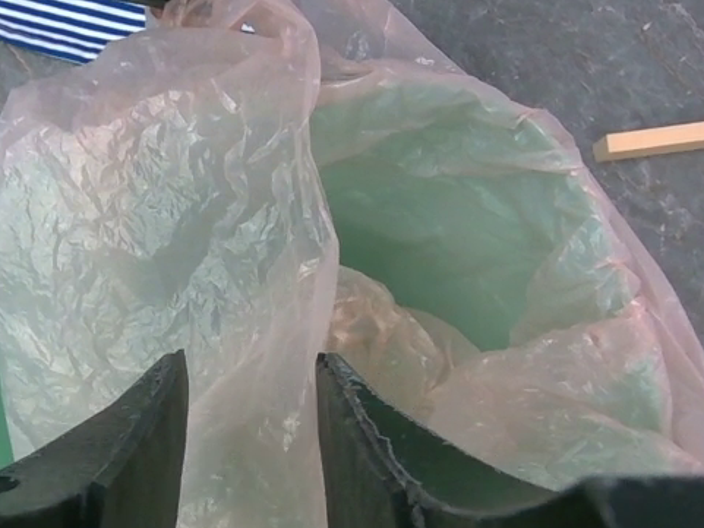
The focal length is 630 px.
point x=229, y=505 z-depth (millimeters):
157
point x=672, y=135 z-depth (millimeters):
437
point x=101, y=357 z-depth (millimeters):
185
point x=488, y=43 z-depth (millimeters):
464
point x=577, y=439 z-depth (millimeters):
178
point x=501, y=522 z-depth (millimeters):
44
